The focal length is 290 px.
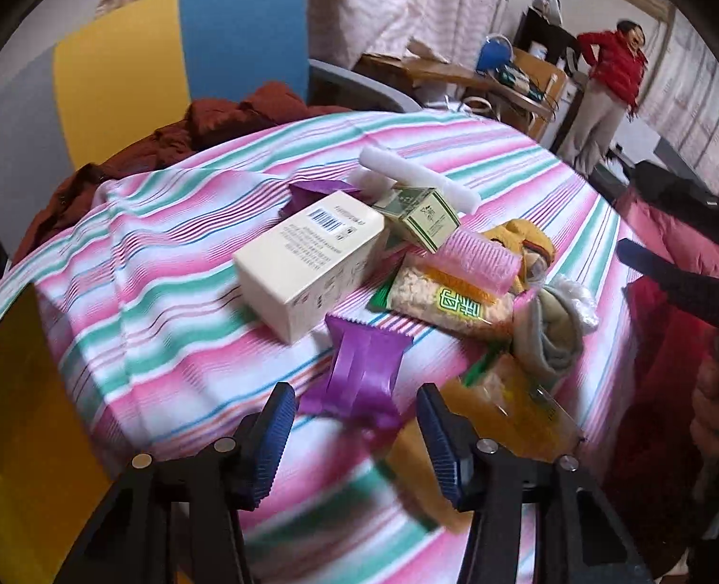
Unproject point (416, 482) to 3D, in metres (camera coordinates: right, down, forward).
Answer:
(0.029, 0.096, 0.123)

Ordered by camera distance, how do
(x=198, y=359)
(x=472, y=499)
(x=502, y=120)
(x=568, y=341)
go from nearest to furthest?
(x=472, y=499)
(x=568, y=341)
(x=198, y=359)
(x=502, y=120)

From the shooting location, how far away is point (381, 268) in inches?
9.21

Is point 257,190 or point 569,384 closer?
point 569,384

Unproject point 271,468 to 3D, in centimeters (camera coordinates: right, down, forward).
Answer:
(-2.8, 5.6, 7.8)

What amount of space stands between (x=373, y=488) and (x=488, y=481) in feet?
0.34

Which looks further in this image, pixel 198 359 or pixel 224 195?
pixel 224 195

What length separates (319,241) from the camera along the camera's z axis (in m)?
0.18

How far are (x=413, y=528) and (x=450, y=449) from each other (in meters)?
0.10

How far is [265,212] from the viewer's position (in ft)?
0.83

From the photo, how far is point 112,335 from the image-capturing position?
16.1 centimetres

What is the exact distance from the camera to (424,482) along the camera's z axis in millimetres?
118

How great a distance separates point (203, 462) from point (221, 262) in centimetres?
18.5

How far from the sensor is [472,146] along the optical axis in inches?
16.38

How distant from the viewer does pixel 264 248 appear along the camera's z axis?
0.17m

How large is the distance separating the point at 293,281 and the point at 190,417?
105 millimetres

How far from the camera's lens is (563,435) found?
0.14 m

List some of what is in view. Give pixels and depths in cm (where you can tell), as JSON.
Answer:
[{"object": "white foam block", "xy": [419, 178], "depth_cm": 20.0}, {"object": "rolled sock", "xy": [547, 340], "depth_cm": 14.4}, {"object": "gold tin", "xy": [19, 406]}, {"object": "small green box", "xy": [423, 212], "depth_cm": 17.1}, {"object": "purple packet", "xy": [362, 373], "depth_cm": 15.4}, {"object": "cream box", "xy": [309, 259], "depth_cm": 16.8}]
